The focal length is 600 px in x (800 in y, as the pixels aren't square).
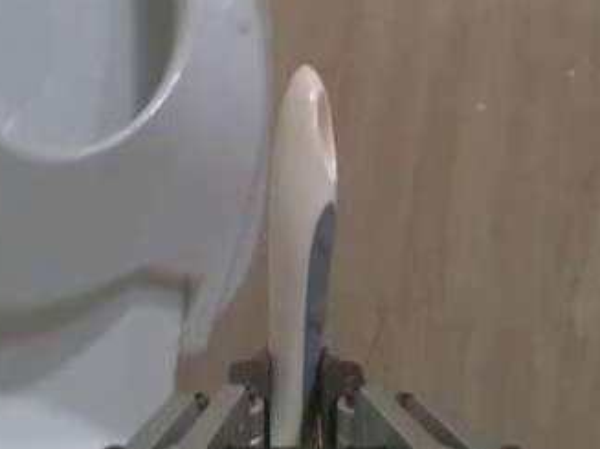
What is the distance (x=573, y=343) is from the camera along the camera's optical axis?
615mm

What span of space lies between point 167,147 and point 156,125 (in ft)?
0.057

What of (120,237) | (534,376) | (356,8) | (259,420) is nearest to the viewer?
(259,420)

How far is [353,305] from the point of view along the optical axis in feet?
2.489

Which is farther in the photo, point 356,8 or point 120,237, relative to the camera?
point 356,8

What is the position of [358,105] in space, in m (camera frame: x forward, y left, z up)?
(0.798, -0.076, 0.120)

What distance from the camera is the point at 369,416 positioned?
155 millimetres

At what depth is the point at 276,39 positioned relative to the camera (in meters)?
0.895

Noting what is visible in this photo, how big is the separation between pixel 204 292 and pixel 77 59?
0.157 m

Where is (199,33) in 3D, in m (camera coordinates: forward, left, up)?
(0.408, 0.071, 0.099)

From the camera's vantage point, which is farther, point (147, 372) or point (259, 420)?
point (147, 372)

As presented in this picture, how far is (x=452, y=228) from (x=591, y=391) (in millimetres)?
190

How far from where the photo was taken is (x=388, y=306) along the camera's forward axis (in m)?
0.732

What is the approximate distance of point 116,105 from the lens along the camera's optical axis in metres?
0.411

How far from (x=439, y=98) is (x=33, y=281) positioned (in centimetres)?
52.2

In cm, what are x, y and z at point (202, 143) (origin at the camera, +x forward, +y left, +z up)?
(41.7, 6.9, 4.3)

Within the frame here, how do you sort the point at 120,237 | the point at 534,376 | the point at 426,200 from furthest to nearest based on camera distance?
the point at 426,200, the point at 534,376, the point at 120,237

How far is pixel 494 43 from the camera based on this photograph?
0.704 meters

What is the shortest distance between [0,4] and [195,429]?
0.325 metres

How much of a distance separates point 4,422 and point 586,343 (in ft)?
1.724

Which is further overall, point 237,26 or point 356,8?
point 356,8

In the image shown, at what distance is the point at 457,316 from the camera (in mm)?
683

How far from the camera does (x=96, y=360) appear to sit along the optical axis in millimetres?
394
